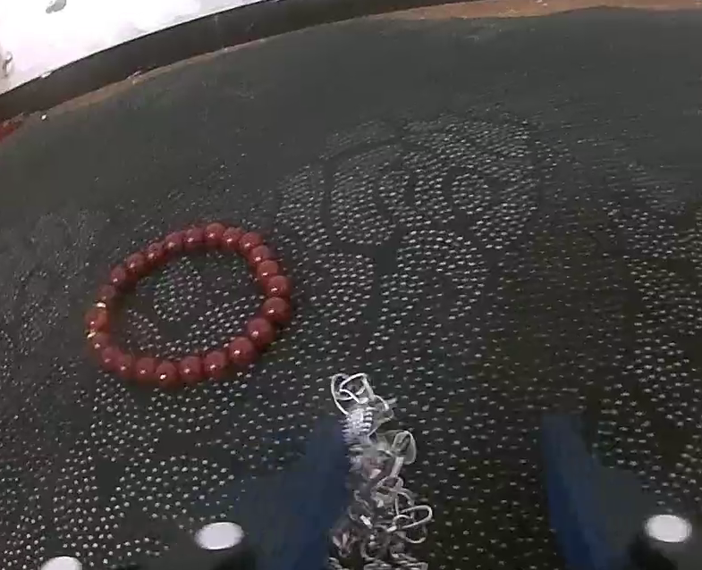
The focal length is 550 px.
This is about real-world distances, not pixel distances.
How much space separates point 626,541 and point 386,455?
6.1 cm

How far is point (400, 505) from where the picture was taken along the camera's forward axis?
0.378ft

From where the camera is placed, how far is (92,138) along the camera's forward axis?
0.817 ft

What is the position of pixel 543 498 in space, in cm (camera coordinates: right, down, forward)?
(4.1, 4.8, 10.9)

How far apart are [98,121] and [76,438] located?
18.4 centimetres

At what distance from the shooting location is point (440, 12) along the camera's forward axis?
4.121 ft

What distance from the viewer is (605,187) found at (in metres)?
0.168

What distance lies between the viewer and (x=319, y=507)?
0.313 feet

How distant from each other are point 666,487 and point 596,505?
1.41 inches

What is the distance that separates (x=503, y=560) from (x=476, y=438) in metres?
0.030

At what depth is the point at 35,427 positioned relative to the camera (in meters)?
0.146

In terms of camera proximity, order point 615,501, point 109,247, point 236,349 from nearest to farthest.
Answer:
point 615,501 → point 236,349 → point 109,247

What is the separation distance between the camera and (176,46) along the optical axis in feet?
4.284

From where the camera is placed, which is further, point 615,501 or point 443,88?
point 443,88

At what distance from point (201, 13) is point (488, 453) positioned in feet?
4.664

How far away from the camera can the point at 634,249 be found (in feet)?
0.488

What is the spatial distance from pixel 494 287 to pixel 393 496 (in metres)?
0.065

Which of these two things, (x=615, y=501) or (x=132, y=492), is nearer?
(x=615, y=501)

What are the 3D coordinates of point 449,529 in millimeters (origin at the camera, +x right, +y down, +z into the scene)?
(20, 53, 110)

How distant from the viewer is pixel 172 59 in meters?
1.329

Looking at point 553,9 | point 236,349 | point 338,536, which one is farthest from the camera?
point 553,9

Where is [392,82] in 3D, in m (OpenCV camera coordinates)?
(0.016, -0.089, 0.230)

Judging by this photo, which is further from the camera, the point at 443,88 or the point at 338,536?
the point at 443,88
